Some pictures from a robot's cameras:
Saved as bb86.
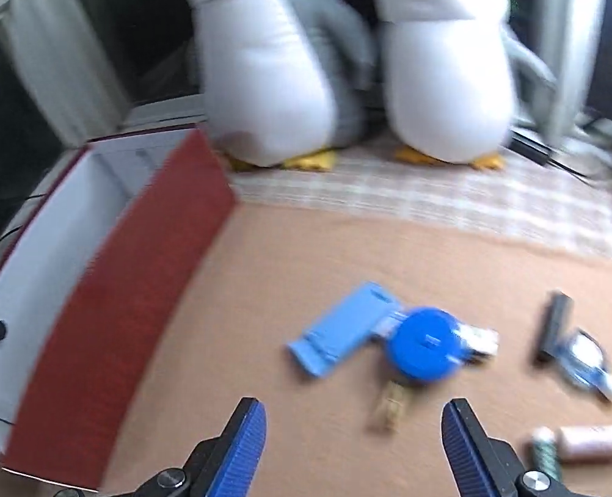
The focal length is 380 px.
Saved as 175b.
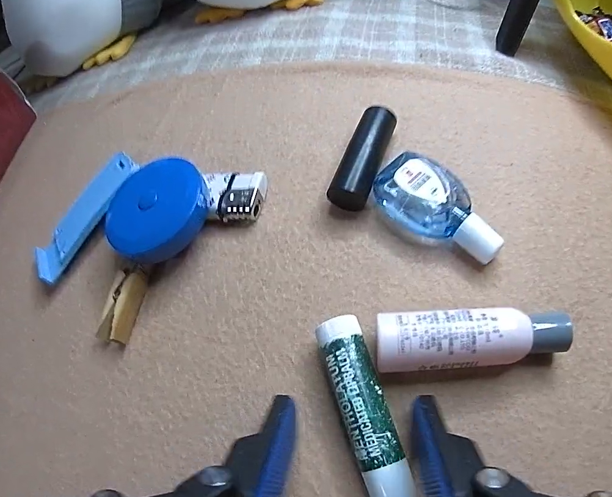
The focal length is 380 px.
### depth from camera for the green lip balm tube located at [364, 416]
Approx. 108 mm

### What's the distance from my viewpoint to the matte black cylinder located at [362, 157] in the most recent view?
Approx. 155 mm

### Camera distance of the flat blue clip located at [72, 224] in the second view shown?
Approx. 180 mm

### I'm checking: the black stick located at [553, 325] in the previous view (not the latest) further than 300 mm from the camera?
No

